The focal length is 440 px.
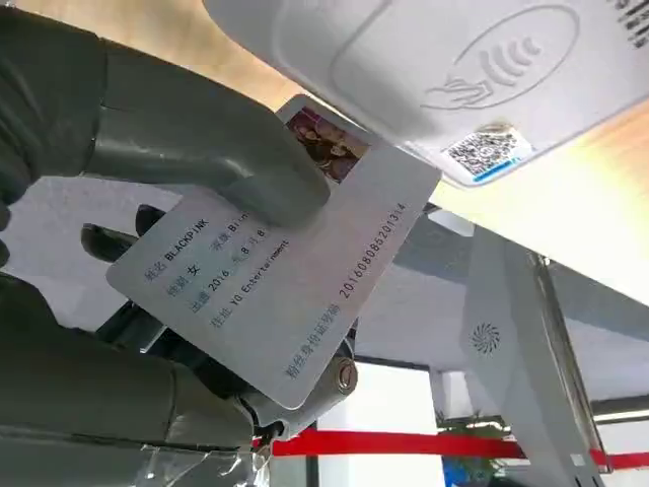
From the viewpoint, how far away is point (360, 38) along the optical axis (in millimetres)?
121

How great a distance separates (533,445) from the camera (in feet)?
3.847

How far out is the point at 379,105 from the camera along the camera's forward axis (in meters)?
0.141

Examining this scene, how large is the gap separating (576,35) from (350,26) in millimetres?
59

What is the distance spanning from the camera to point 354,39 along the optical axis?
0.398 feet

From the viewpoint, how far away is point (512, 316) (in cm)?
132.2

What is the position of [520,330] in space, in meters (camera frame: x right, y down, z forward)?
(0.581, 0.258, 1.307)

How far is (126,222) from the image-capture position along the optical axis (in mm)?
1749

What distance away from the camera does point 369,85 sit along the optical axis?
0.441 feet

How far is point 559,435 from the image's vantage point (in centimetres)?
117.3

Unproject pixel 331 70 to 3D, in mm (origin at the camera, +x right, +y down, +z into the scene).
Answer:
(2, -52, 132)

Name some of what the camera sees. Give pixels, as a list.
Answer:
- white card sensor (473,71)
- white ID card (275,294)
